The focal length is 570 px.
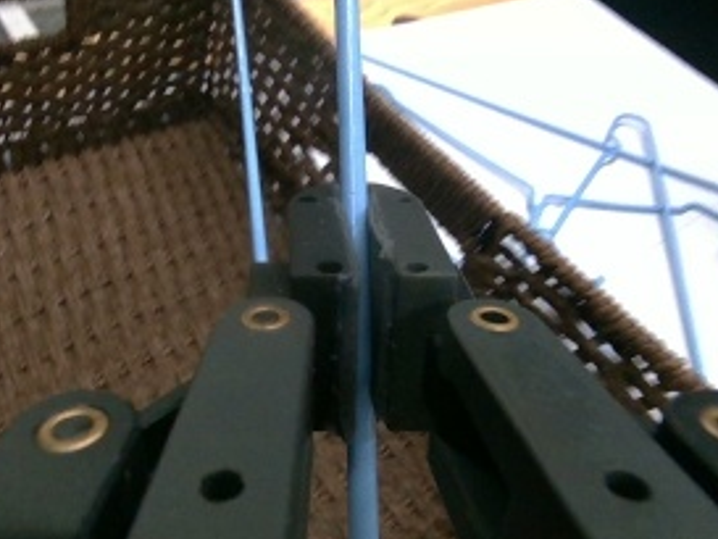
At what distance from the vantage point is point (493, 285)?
249 mm

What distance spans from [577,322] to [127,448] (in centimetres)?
20.0

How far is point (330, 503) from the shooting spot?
250mm

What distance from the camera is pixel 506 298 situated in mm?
246

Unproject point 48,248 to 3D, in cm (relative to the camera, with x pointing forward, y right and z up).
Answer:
(28.4, -16.3, 1.1)

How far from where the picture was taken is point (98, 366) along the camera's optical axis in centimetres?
25.5

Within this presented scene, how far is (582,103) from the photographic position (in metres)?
0.543

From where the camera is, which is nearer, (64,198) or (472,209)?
(472,209)

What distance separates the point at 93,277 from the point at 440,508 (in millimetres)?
205

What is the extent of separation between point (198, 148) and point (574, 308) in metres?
0.246

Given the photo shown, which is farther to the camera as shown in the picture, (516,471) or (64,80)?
(64,80)

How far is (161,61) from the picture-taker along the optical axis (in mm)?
346

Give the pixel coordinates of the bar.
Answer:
(351, 140)

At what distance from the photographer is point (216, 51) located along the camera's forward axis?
0.349 m

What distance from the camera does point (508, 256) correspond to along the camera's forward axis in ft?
0.780

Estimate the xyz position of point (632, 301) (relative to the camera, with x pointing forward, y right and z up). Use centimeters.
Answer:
(39.4, 18.1, -2.1)

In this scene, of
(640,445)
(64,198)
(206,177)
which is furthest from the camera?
(206,177)

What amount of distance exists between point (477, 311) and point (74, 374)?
0.741 feet
